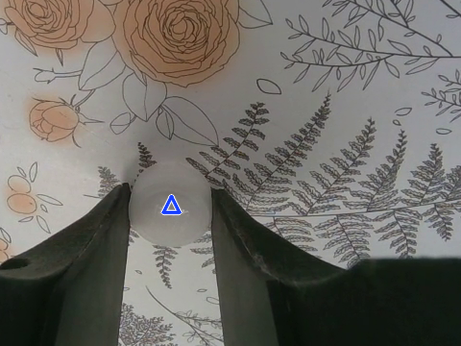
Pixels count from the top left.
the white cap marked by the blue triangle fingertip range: 0.6 inches
